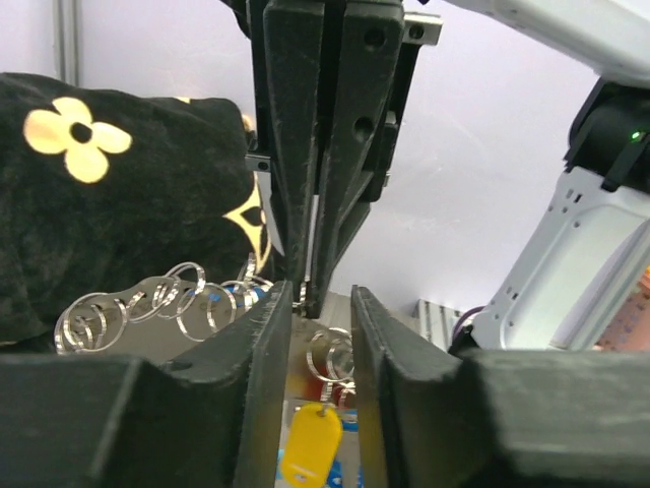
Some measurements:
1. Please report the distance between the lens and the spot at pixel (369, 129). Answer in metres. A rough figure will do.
0.16 metres
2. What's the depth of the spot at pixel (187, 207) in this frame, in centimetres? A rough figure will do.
50 centimetres
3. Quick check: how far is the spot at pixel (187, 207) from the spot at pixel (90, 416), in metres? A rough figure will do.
0.49 metres
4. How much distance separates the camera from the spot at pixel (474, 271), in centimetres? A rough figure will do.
74 centimetres
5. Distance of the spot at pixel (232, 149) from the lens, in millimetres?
582 millimetres
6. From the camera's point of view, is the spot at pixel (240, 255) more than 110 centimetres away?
No
